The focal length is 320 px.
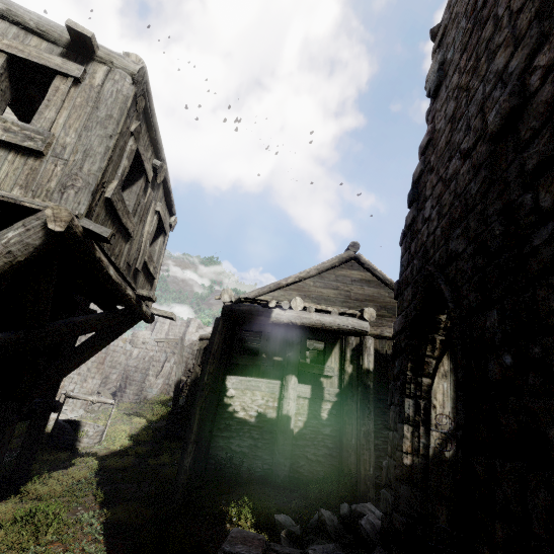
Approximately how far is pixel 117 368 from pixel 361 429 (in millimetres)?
27621

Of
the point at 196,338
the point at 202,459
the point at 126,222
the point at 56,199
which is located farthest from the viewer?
the point at 196,338

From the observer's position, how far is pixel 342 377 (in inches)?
446

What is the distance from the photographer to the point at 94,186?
165 inches

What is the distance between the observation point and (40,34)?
4.74m

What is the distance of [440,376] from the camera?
190 inches

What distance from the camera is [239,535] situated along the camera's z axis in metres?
4.71

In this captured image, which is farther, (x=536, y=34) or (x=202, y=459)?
(x=202, y=459)

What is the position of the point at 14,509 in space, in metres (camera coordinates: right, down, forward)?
(-5.81, 5.17, 6.88)

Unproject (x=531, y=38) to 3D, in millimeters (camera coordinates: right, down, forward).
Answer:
(2337, -2181, 3108)

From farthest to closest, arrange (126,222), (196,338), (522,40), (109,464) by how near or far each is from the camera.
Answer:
(196,338)
(109,464)
(126,222)
(522,40)

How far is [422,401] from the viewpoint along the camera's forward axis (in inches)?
189

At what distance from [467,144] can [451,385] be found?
3.30 metres

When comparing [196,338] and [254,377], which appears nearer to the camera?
[254,377]

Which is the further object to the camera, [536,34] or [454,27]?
[454,27]

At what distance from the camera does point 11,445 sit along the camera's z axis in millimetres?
13367

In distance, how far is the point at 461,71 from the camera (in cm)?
497

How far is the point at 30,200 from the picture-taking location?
379 cm

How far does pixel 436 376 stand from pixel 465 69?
447 cm

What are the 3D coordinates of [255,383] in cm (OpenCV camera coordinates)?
(-74, 369, 1105)

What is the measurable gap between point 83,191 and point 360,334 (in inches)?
325

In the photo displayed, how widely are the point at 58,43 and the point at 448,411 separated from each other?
7.76 m

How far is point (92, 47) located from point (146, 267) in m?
4.14
